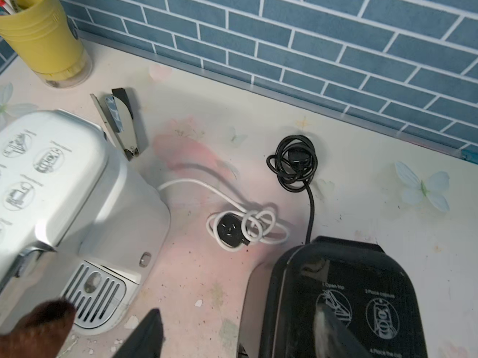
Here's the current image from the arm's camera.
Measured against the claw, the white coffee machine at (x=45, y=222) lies left.
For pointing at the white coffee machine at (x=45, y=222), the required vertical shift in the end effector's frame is down.
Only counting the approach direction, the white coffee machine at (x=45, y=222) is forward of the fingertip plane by 9.2 cm.
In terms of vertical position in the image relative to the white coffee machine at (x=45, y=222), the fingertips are further down.
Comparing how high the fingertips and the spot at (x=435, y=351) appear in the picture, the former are higher.
